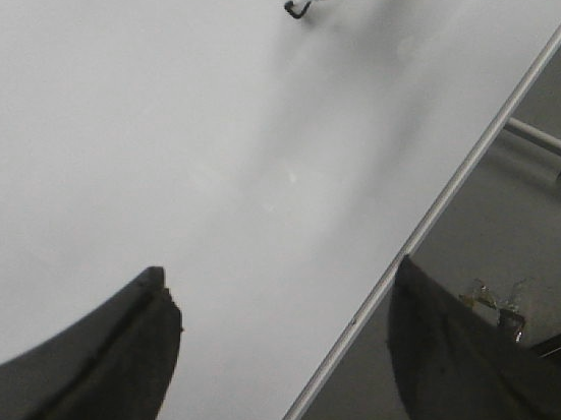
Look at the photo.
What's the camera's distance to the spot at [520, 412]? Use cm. Roughly 6.8 cm
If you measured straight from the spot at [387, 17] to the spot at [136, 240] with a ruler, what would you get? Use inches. Roughly 9.9 in
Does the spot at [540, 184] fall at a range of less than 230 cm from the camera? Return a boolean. True
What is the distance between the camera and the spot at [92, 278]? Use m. Roughly 0.306 m
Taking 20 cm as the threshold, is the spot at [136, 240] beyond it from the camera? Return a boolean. True
